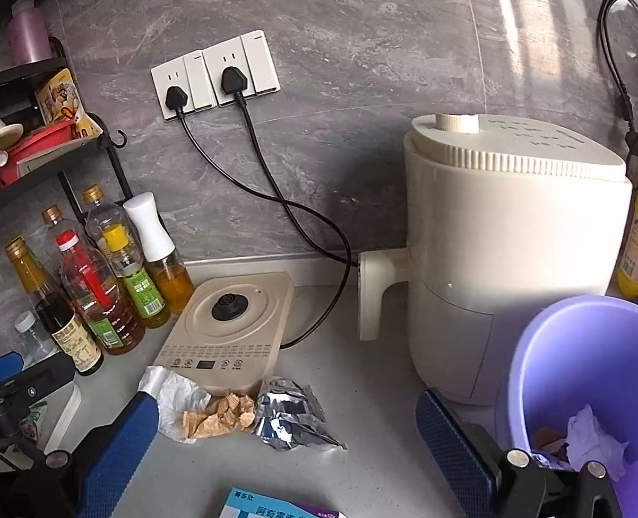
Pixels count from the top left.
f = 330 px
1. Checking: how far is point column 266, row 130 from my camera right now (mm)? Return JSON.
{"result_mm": 407}
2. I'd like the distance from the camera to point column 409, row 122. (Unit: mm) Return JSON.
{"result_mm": 373}
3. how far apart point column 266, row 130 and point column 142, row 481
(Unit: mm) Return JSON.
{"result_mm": 455}
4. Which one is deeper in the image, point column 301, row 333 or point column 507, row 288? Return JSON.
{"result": "point column 301, row 333"}
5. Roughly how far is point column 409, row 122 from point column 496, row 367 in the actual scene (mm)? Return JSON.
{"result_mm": 295}
